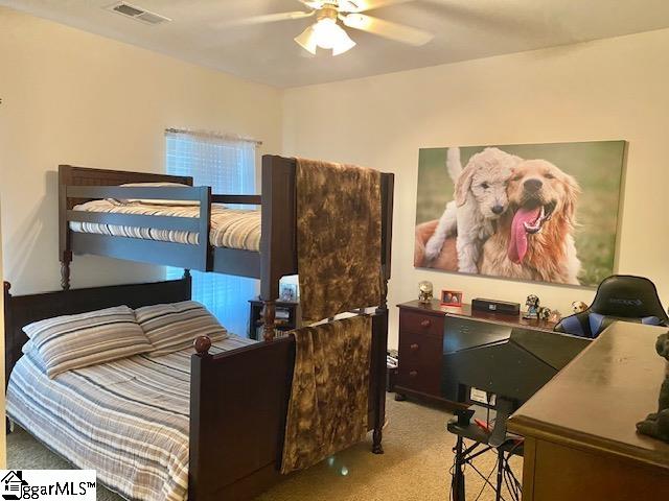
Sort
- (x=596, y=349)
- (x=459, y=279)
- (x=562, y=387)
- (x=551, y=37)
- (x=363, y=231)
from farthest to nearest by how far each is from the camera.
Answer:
1. (x=459, y=279)
2. (x=551, y=37)
3. (x=363, y=231)
4. (x=596, y=349)
5. (x=562, y=387)

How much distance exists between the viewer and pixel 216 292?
4344 millimetres

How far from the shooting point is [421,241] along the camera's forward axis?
404 cm

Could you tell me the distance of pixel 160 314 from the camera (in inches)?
136

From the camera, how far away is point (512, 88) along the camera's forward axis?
3.57 m

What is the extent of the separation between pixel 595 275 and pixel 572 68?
137 centimetres

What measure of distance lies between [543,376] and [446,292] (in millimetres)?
2377

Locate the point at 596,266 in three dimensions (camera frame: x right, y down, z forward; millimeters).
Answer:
(1704, 105, 3285)

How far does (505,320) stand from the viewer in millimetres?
3342

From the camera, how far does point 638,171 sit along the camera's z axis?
10.3ft

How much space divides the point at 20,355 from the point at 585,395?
10.9 feet

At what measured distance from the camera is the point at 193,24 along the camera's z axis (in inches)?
122

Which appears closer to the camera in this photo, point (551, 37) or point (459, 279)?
point (551, 37)

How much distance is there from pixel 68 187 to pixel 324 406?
2.13 meters

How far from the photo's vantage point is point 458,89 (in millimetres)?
3816

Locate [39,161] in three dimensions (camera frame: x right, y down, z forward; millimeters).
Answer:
(-1873, -567, 3201)

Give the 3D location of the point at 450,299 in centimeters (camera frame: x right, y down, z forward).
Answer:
(87, 37, 380)

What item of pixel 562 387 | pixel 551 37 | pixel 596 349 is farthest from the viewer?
pixel 551 37

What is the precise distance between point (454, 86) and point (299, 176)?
84.2 inches

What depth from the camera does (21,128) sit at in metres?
3.09

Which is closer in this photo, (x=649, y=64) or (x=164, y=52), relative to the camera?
(x=649, y=64)

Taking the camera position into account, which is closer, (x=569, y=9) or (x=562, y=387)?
(x=562, y=387)

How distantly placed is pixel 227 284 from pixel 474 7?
289cm
